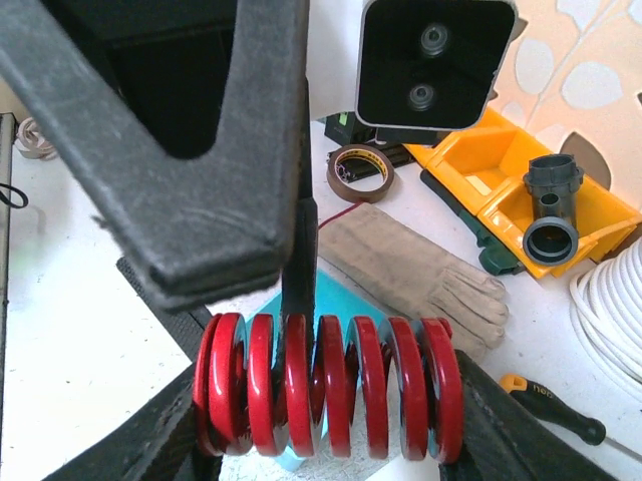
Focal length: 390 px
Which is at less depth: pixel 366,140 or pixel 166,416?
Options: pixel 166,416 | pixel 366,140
pixel 166,416
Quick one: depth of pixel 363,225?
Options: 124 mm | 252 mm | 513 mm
513 mm
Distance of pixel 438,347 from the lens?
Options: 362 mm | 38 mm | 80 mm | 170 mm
80 mm
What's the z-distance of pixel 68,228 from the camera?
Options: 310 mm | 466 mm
466 mm
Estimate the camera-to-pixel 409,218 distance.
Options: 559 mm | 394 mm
559 mm
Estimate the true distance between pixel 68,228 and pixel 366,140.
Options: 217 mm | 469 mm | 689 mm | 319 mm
469 mm
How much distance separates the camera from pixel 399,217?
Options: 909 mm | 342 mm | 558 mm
558 mm
